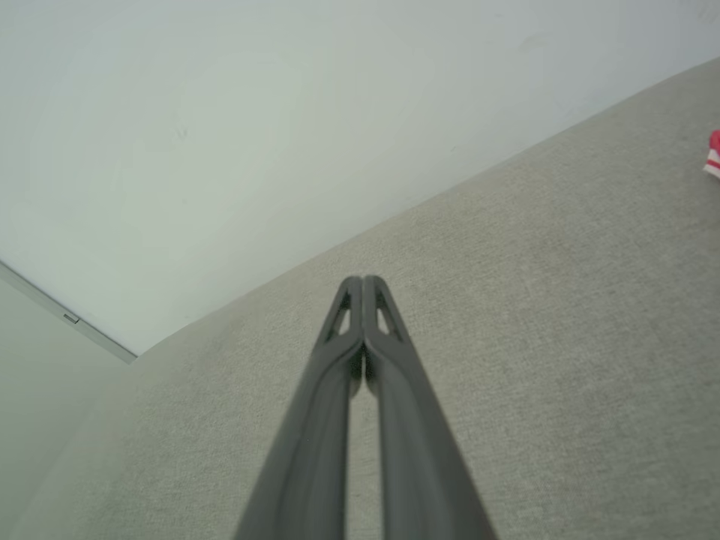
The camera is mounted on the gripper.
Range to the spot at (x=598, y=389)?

0.194 m

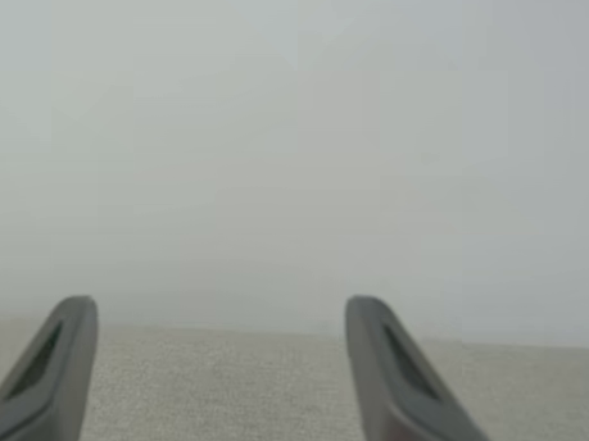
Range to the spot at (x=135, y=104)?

0.626 m

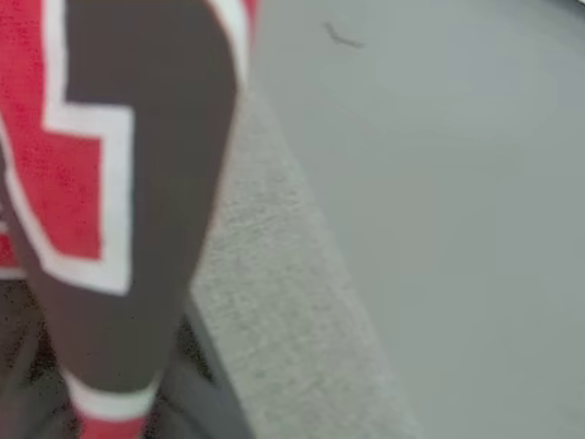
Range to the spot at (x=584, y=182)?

0.935 m

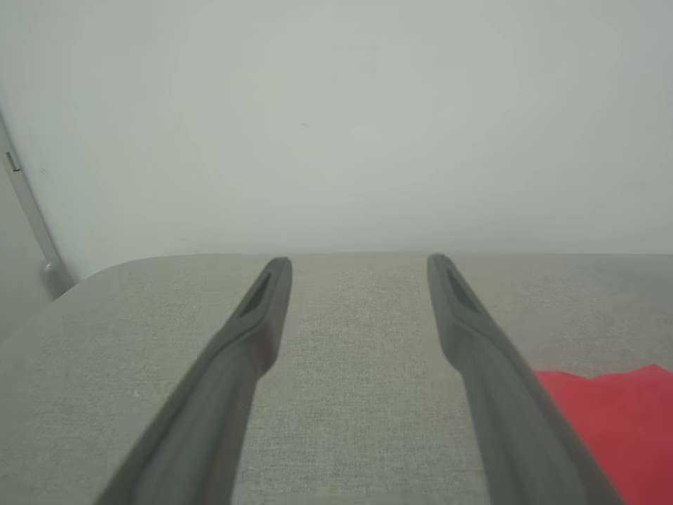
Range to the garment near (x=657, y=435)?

0.187 m

